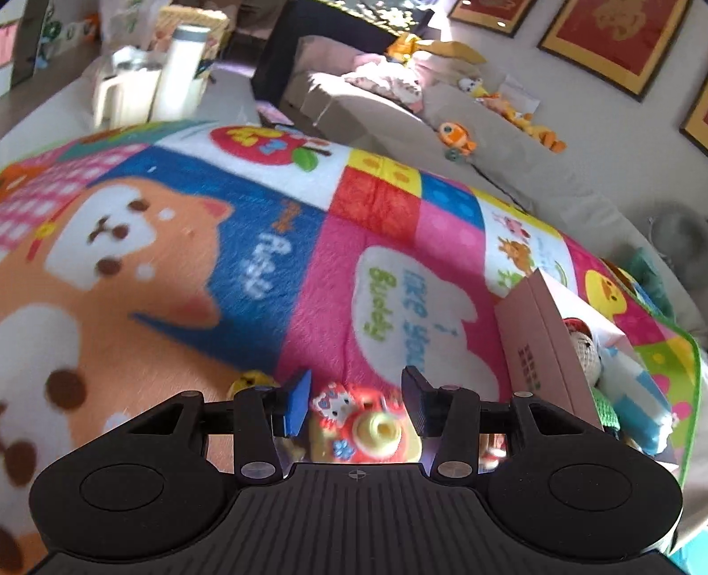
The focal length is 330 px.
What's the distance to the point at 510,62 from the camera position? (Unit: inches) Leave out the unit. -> 55.6
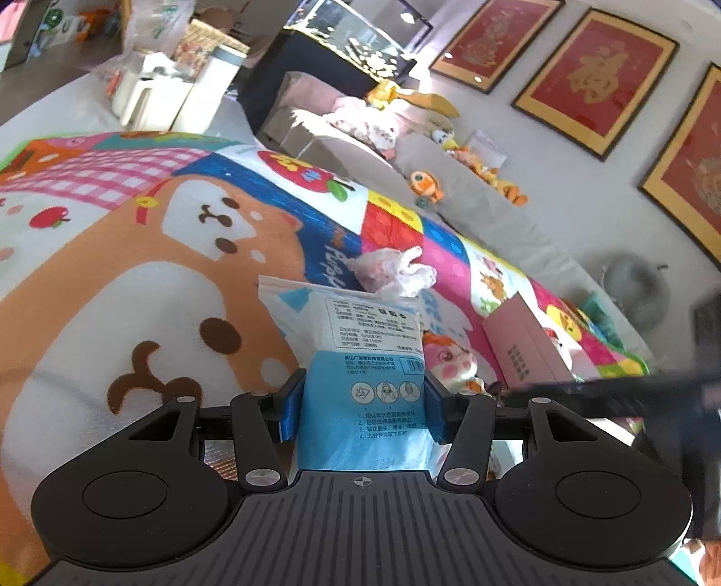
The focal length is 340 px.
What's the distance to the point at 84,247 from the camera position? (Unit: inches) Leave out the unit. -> 5.2
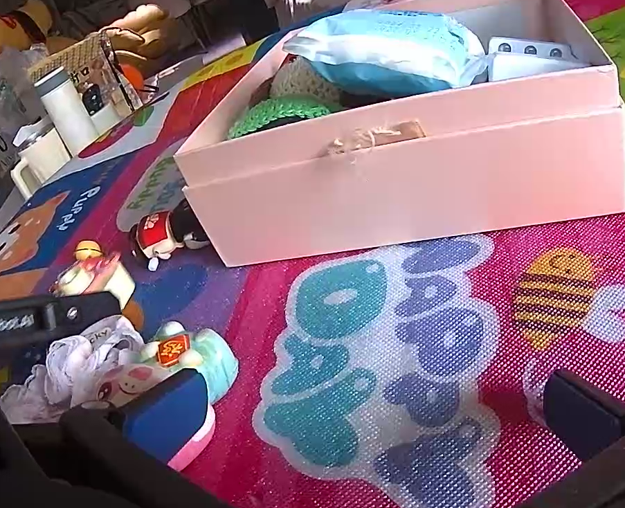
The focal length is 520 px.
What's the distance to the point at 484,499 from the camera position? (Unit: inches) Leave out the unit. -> 5.0
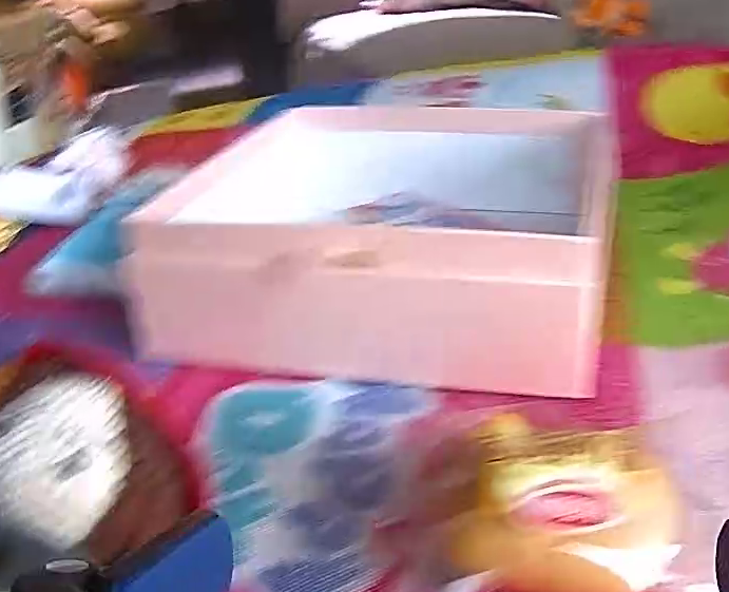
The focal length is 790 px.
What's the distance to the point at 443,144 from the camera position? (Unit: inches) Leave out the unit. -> 18.0
